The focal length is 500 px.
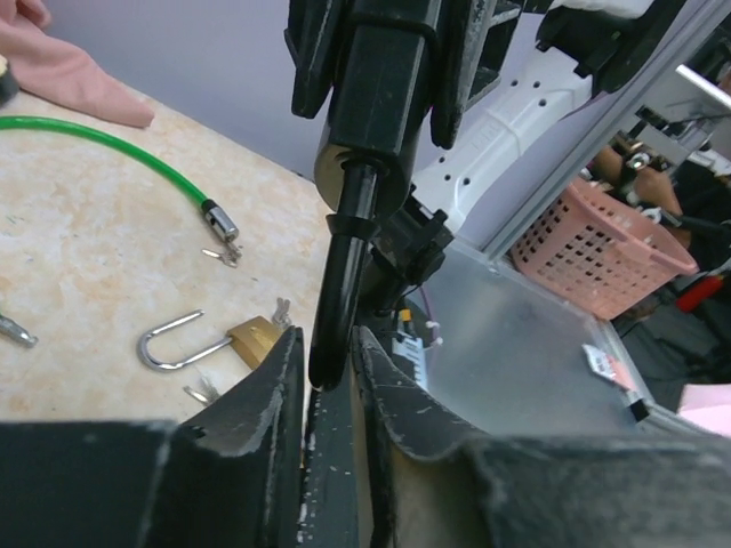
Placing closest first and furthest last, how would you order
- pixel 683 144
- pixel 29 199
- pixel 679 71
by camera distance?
pixel 29 199 → pixel 679 71 → pixel 683 144

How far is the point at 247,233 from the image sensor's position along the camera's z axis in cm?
58.9

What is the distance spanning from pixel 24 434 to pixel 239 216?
59.5 cm

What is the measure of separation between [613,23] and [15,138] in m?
0.598

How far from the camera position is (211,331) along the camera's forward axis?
45.1cm

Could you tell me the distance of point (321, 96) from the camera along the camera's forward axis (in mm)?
123

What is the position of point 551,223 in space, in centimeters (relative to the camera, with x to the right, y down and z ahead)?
(32.5, -8.9, 89.4)

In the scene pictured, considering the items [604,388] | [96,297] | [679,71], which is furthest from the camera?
[679,71]

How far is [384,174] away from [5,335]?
0.357 metres

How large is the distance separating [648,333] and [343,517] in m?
3.470

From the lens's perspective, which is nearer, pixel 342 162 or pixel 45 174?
pixel 342 162

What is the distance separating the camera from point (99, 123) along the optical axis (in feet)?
1.926

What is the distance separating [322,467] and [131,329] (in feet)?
0.653

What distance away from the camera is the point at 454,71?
0.119 m

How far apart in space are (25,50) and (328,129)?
613 mm

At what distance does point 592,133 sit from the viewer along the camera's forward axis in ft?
2.593

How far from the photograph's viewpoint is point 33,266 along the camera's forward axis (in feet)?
1.295

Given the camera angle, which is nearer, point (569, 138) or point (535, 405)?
point (535, 405)

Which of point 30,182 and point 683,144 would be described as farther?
point 683,144

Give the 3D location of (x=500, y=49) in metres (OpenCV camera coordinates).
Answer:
(0.046, -0.078, 0.174)

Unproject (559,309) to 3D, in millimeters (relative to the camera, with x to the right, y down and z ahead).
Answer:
(346, 65, 915)

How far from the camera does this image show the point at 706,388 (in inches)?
108.08

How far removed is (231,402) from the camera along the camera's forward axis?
90 mm
